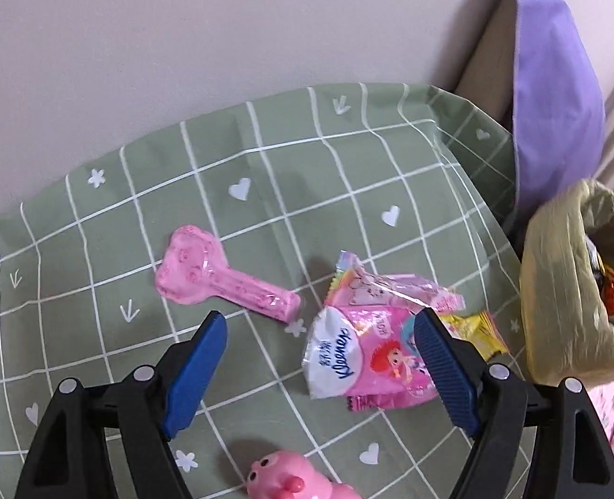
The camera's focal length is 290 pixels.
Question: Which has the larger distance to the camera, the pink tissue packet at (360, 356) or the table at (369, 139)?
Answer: the table

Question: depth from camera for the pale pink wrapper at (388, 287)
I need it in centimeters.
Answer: about 17.7 cm

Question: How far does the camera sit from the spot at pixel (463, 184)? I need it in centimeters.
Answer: about 24.8 cm

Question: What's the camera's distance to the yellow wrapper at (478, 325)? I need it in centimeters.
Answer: about 20.0 cm

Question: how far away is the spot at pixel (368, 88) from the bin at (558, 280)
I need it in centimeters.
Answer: about 22.9 cm

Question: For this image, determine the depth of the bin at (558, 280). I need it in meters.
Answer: about 0.172 m

